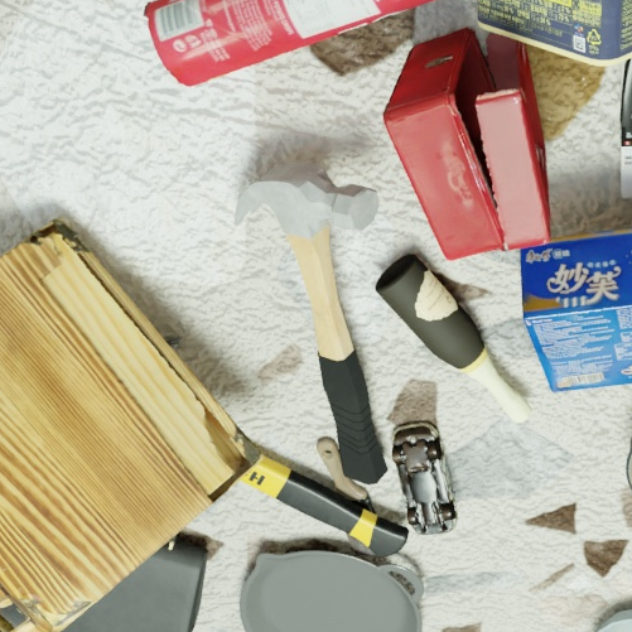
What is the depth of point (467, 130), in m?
0.793
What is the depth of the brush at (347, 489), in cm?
113.8
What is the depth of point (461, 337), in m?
0.986
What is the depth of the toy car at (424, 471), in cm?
110.1
